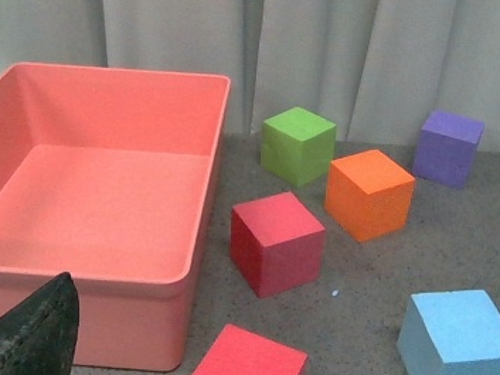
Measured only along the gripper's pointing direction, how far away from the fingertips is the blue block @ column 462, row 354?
19.3 cm
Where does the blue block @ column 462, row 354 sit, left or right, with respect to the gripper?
Right
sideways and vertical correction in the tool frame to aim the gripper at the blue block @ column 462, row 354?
12.7 cm to the right, 21.6 cm down
